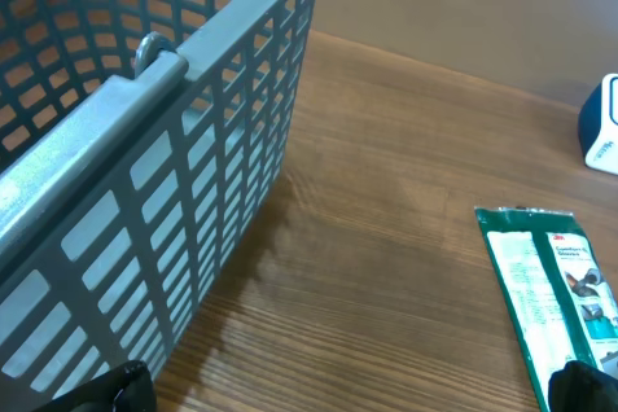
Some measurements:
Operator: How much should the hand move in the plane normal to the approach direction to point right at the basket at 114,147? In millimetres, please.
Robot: left by 77 millimetres; up by 39 millimetres
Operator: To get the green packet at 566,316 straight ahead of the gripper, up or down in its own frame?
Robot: down
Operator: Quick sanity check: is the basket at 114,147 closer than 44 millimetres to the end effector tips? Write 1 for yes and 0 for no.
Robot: 0
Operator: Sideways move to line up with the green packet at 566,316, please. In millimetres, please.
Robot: right by 215 millimetres
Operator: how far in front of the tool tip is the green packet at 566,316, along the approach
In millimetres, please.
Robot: approximately 281 millimetres
